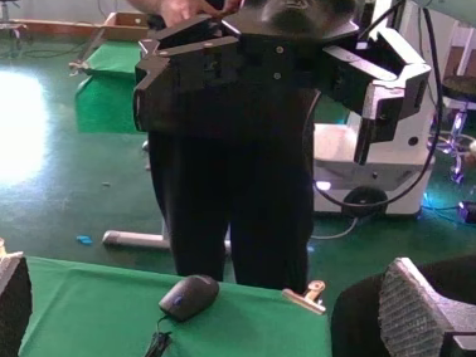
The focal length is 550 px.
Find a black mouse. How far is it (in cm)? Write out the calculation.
Pixel: (188, 299)
Endpoints: (167, 314), (212, 280)
Apparent size = sqrt((212 - 167)**2 + (314 - 280)**2) = 56 px
Actual size ~ 8.7 cm
Distance = focal length * actual size / apparent size = 550 * 8.7 / 56 = 85.4 cm
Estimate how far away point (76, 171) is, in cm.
291.9
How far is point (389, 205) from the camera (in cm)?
257.6
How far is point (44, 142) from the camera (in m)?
3.197
